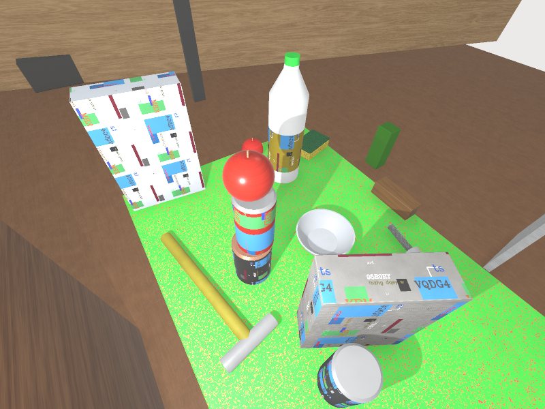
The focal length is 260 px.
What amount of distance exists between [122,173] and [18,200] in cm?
168.7

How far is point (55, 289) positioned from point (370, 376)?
725 millimetres

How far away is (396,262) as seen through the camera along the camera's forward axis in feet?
1.065

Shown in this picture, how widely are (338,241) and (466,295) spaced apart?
0.305m

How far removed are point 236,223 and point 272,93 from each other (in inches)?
12.27

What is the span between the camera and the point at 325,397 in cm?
39.8

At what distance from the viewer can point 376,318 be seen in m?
0.340

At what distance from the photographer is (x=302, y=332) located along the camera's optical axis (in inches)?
17.10

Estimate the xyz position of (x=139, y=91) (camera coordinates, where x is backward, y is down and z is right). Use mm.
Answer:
(-458, -199, -233)

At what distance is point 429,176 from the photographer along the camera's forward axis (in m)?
1.922

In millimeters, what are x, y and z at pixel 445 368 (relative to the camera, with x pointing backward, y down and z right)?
(-445, 280, 296)

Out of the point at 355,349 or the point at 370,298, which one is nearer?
the point at 370,298

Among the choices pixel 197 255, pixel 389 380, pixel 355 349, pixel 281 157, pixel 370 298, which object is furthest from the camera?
pixel 281 157

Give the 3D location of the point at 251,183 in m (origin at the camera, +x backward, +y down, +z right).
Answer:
(-0.321, -0.026, -0.026)

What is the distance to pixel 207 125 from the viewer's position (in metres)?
2.250

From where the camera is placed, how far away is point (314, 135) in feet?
2.673

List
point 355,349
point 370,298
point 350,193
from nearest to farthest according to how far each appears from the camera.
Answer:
1. point 370,298
2. point 355,349
3. point 350,193

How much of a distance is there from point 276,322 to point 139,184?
1.379ft

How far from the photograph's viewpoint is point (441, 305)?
1.017ft

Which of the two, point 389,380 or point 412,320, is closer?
point 412,320

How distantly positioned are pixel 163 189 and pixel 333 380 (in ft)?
1.718

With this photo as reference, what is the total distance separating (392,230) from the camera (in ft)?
1.990

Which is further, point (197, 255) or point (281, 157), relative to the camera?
point (281, 157)
